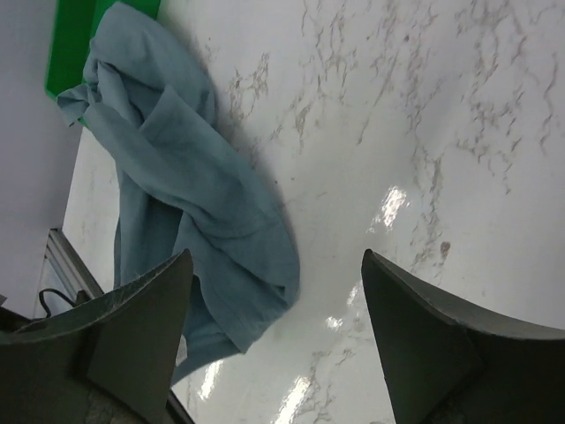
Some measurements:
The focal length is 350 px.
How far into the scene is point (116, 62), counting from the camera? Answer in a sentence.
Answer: The estimated depth of point (116, 62) from the camera is 45 centimetres.
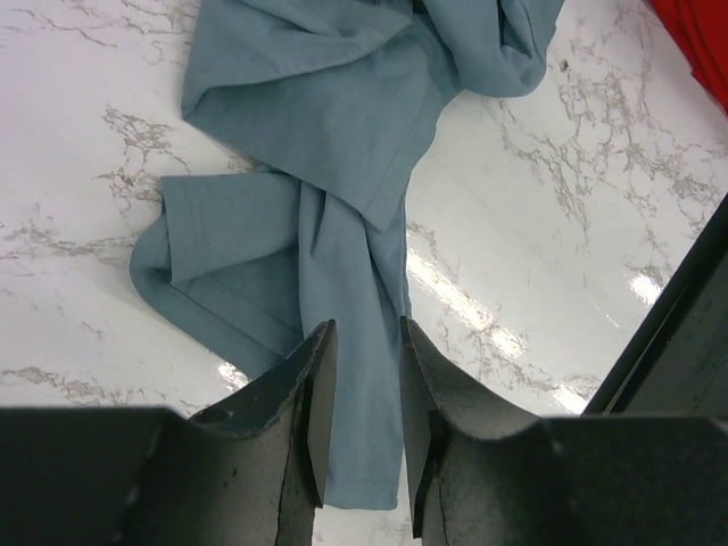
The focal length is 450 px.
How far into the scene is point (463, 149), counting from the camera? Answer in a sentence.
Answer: The estimated depth of point (463, 149) from the camera is 40 centimetres.
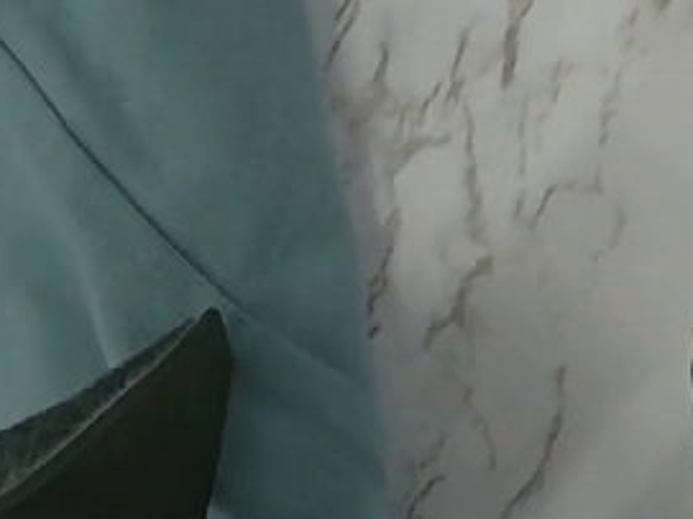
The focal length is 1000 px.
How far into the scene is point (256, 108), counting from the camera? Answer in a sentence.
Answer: The estimated depth of point (256, 108) from the camera is 16 centimetres.
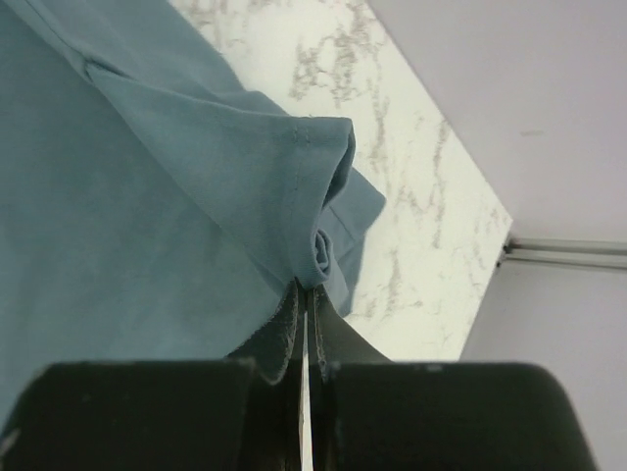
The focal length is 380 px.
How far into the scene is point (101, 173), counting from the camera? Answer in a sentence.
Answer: The estimated depth of point (101, 173) from the camera is 24 centimetres.
